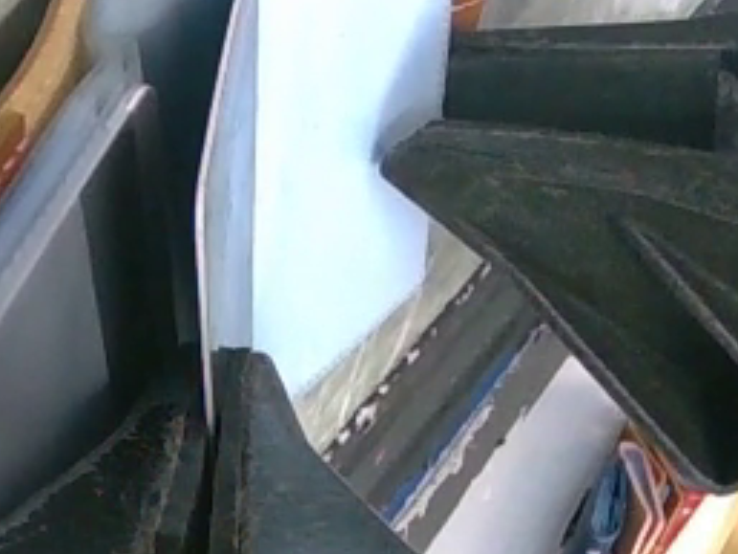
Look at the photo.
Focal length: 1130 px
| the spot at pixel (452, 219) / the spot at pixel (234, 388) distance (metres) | 0.066 |
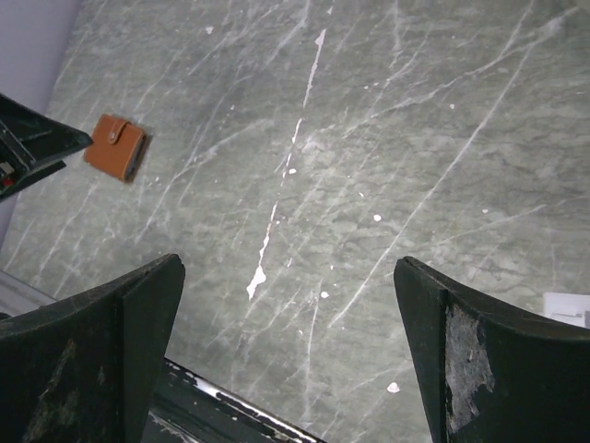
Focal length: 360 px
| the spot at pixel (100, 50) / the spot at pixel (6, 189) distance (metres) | 0.407 |
